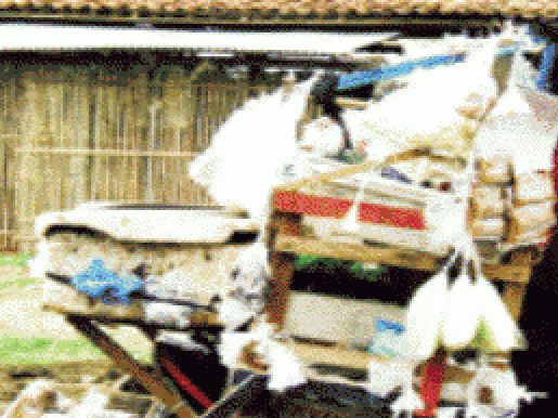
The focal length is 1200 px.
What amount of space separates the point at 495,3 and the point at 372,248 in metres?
11.4

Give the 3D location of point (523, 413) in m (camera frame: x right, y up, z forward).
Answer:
(0.65, -0.54, 3.13)

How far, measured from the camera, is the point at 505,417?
2.84 meters

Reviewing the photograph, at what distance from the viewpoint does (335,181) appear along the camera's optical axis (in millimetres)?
2821

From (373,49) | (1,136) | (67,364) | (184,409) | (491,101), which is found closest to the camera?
(491,101)

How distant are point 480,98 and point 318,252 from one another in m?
0.52

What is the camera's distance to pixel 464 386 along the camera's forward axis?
286 centimetres

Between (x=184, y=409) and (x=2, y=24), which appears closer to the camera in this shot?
(x=184, y=409)

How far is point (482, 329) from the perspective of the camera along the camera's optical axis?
2.71 meters

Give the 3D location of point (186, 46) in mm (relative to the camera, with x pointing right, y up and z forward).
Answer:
(-988, 1765, 13263)

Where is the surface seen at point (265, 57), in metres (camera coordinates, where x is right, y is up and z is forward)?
(-0.04, 0.44, 3.51)

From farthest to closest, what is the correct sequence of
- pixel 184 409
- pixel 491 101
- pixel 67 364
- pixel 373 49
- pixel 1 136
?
pixel 1 136
pixel 373 49
pixel 67 364
pixel 184 409
pixel 491 101

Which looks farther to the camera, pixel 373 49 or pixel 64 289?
pixel 373 49

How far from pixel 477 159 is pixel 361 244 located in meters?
0.34

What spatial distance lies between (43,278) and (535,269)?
1.28 m

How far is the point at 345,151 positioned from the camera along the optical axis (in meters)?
3.38

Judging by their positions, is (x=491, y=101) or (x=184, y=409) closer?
(x=491, y=101)

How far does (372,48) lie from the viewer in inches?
495

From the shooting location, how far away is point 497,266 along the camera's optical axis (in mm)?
2843

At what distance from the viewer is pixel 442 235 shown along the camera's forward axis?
2.76 meters

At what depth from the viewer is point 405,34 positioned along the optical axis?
1410 centimetres

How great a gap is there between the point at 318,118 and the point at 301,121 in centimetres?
7

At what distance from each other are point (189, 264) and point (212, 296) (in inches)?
4.1
